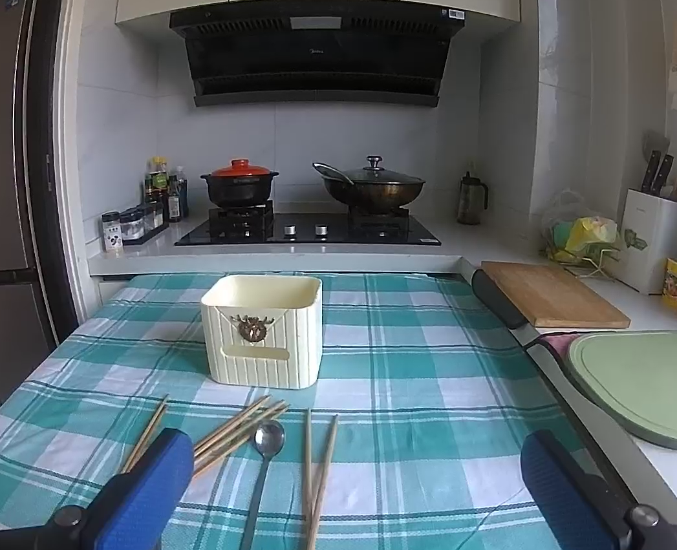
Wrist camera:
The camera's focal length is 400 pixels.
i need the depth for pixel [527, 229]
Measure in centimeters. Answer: Roughly 106 cm
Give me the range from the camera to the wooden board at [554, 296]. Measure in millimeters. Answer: Roughly 677 mm
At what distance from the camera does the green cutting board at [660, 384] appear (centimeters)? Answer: Roughly 39 cm
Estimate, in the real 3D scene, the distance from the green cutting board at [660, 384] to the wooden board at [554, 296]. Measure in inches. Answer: Roughly 12 in
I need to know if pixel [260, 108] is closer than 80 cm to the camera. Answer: No
